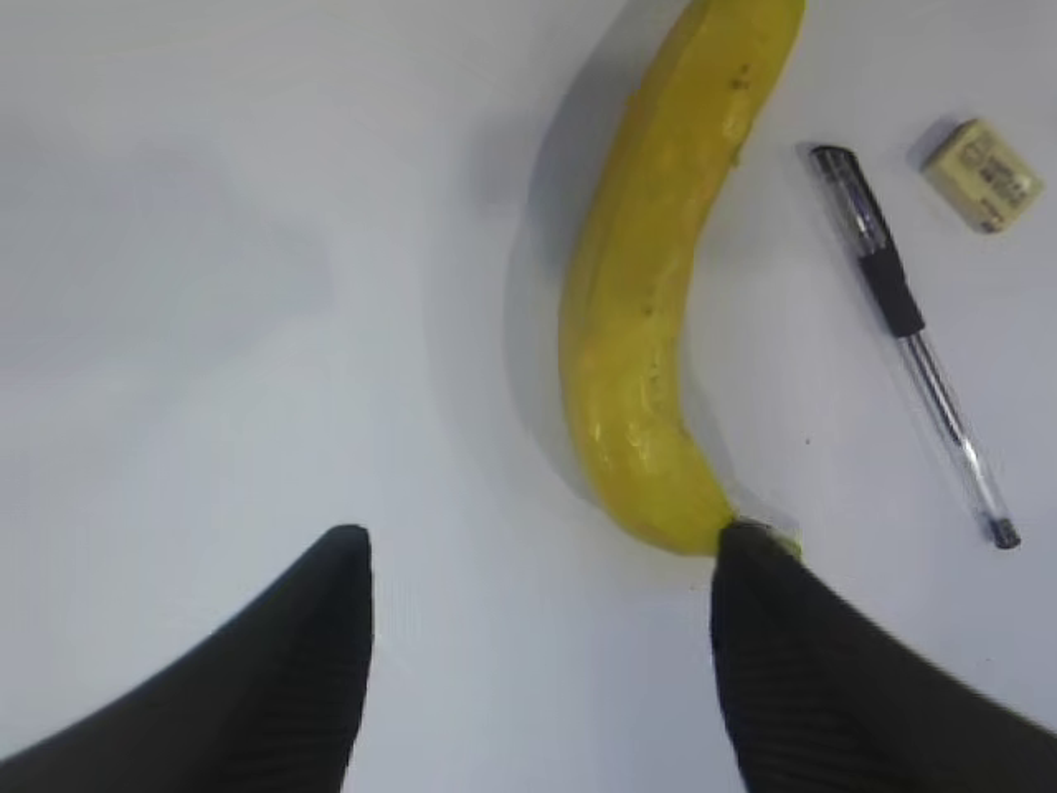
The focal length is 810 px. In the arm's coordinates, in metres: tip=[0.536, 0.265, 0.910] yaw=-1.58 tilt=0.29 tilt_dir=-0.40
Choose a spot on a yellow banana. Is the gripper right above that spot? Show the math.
Yellow banana: pixel (714, 73)
Spot straight below the gripper: (488, 422)
Offset right in the image ≈ 0.061 m
Offset up in the image ≈ 0.104 m
Image right, in the arm's axes = (cos(yaw), sin(yaw)) = (cos(-1.58), sin(-1.58)) = (-0.009, -1.000)
Image up, in the arm's axes = (-sin(yaw), cos(yaw)) = (1.000, -0.009)
Move = offset right × image right + offset up × image up = 0.061 × (-0.009, -1.000) + 0.104 × (1.000, -0.009) = (0.103, -0.062) m
New position = tip + move = (0.536, 0.265) + (0.103, -0.062) = (0.639, 0.203) m
Length of the move = √(0.103² + (-0.062)²) = 0.120 m
Lined up (within 0.02 m)? 0.120 ≥ 0.02, so no
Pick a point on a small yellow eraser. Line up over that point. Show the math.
Small yellow eraser: pixel (975, 169)
Spot straight below the gripper: (488, 422)
Offset right in the image ≈ 0.155 m
Offset up in the image ≈ 0.082 m
Image right, in the arm's axes = (cos(yaw), sin(yaw)) = (cos(-1.58), sin(-1.58)) = (-0.009, -1.000)
Image up, in the arm's axes = (-sin(yaw), cos(yaw)) = (1.000, -0.009)
Move = offset right × image right + offset up × image up = 0.155 × (-0.009, -1.000) + 0.082 × (1.000, -0.009) = (0.081, -0.156) m
New position = tip + move = (0.536, 0.265) + (0.081, -0.156) = (0.617, 0.109) m
Length of the move = √(0.081² + (-0.156)²) = 0.176 m
Lined up before the move (within 0.02 m)? 0.176 ≥ 0.02, so no
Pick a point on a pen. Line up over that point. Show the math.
Pen: pixel (864, 227)
Spot straight below the gripper: (488, 422)
Offset right in the image ≈ 0.121 m
Offset up in the image ≈ 0.064 m
Image right, in the arm's axes = (cos(yaw), sin(yaw)) = (cos(-1.58), sin(-1.58)) = (-0.009, -1.000)
Image up, in the arm's axes = (-sin(yaw), cos(yaw)) = (1.000, -0.009)
Move = offset right × image right + offset up × image up = 0.121 × (-0.009, -1.000) + 0.064 × (1.000, -0.009) = (0.063, -0.122) m
New position = tip + move = (0.536, 0.265) + (0.063, -0.122) = (0.599, 0.143) m
Length of the move = √(0.063² + (-0.122)²) = 0.137 m
Lined up before the move (within 0.02 m)? 0.137 ≥ 0.02, so no
